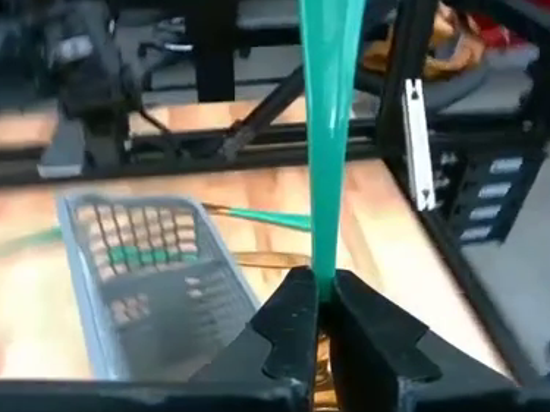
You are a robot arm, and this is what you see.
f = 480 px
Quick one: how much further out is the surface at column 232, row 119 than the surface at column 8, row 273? About 22.9 cm.
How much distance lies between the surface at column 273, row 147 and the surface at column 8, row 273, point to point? About 34.8 cm.
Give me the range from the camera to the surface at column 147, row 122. About 65.9 cm.
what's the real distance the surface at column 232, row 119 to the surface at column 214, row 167 About 12.4 cm.
